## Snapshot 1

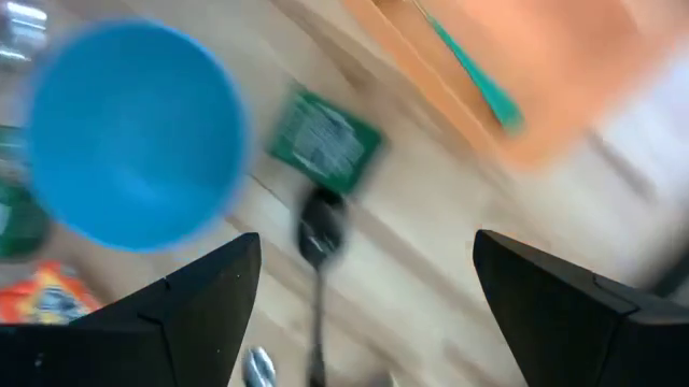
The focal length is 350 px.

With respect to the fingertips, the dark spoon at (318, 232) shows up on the left side of the frame.
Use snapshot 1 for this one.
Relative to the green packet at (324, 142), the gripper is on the right.
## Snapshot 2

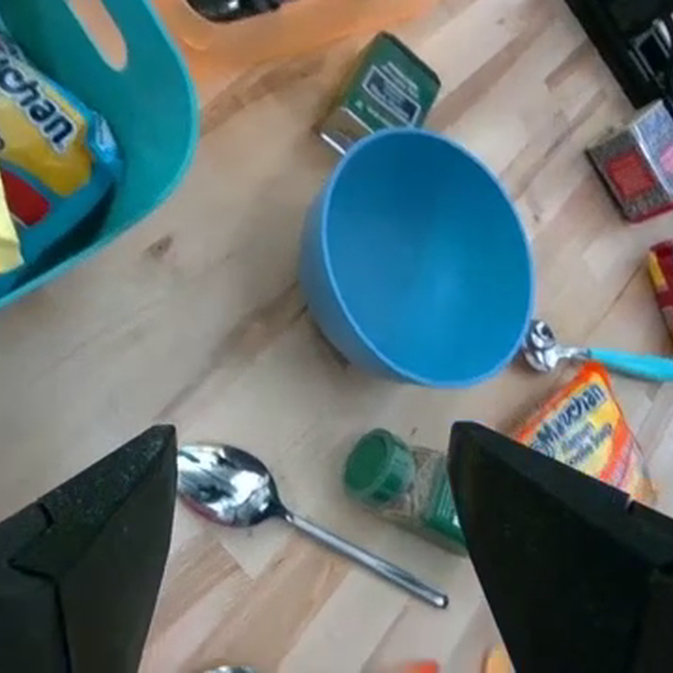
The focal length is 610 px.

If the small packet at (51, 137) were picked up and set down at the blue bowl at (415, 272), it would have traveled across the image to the right.
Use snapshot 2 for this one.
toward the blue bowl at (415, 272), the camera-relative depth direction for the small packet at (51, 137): farther
